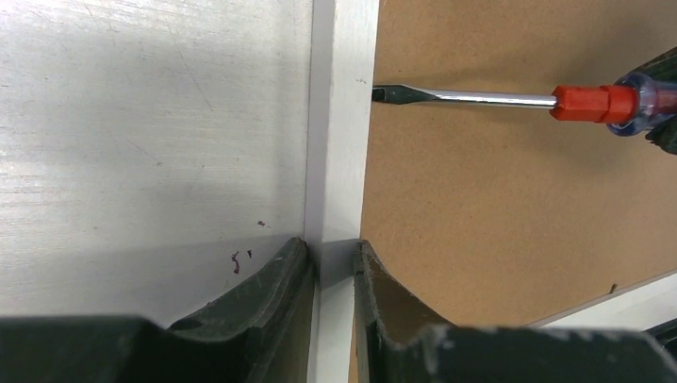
(1) Give me the range from the camera to the spot at (14,208).
1. 212 millimetres
2. 150 millimetres
3. 106 millimetres
Solution: 3.
(2) Give me the range from the camera to the spot at (253,335).
1. 65 millimetres
2. 30 millimetres
3. 44 millimetres
4. 20 millimetres
Solution: 1.
(3) Give me the range from the camera to the spot at (618,228).
1. 470 millimetres
2. 143 millimetres
3. 79 millimetres
4. 259 millimetres
Solution: 4.
(4) Give me the range from the camera to the spot at (8,263).
1. 109 millimetres
2. 221 millimetres
Solution: 1.
(5) Give me the range from the camera to the spot at (183,257).
1. 189 millimetres
2. 272 millimetres
3. 131 millimetres
Solution: 3.
(6) Give me the range from the camera to the spot at (227,272).
1. 222 millimetres
2. 141 millimetres
Solution: 2.
(7) What's the distance from my viewpoint to the spot at (300,368)?
1. 54 millimetres
2. 100 millimetres
Solution: 2.
(8) What's the spatial distance between the spot at (14,208) and the spot at (300,368)?
1. 46 millimetres
2. 13 millimetres
3. 85 millimetres
4. 25 millimetres
Solution: 3.
